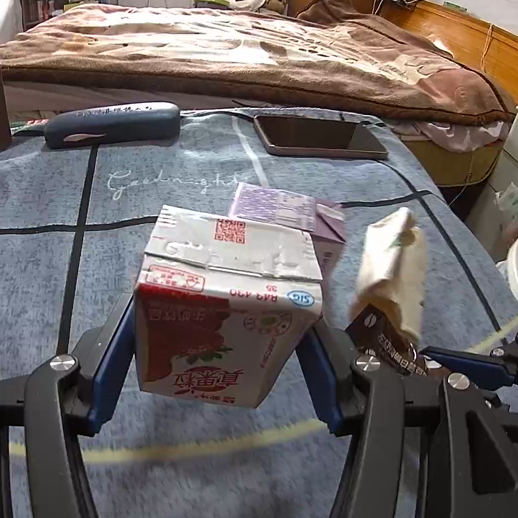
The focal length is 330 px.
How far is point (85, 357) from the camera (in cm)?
7.9
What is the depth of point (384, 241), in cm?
18.1
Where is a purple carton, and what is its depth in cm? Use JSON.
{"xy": [319, 217], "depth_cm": 18.3}
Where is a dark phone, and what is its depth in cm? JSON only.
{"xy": [287, 135], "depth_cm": 34.7}
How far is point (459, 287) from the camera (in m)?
0.206
